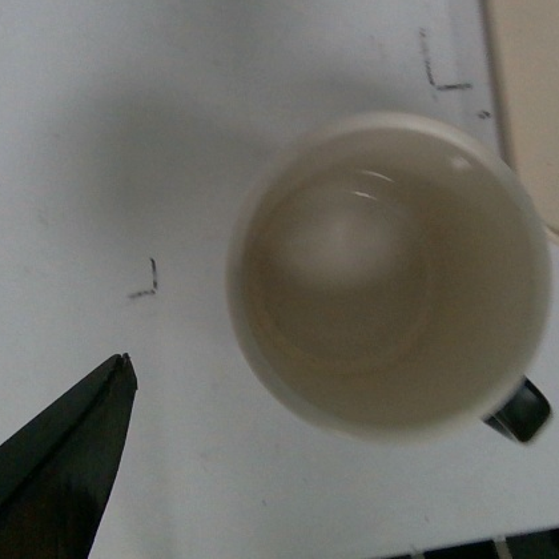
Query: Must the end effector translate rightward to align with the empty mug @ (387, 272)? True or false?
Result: true
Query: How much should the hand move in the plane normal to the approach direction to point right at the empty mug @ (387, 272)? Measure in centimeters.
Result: 3.4 cm right, then 5.8 cm down
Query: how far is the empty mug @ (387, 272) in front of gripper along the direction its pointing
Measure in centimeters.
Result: approximately 12.2 cm
